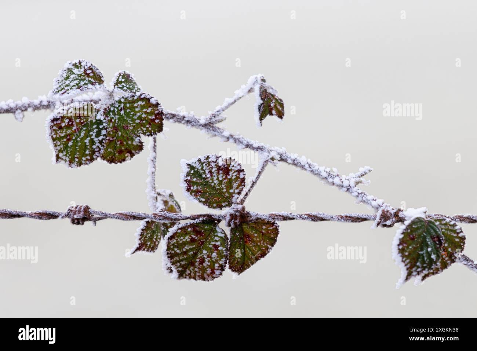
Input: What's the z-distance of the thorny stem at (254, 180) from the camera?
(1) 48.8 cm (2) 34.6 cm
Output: 2
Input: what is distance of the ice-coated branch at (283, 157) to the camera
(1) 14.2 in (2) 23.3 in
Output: 1
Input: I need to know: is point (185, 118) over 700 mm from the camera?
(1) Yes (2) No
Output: 2
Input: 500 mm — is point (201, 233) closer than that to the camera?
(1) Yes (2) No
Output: 1
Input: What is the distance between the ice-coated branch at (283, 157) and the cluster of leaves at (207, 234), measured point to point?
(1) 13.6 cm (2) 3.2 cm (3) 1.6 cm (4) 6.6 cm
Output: 4
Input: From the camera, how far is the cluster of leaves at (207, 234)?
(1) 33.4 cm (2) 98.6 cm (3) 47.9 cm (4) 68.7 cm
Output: 1
